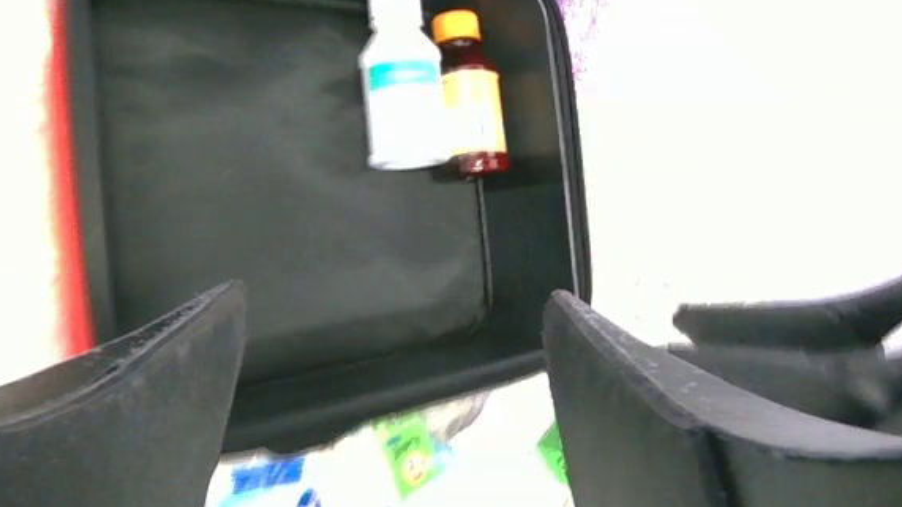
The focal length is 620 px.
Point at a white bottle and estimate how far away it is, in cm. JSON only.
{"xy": [400, 60], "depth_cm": 34.0}
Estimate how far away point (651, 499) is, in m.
0.081
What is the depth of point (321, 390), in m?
0.292
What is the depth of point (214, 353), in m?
0.126
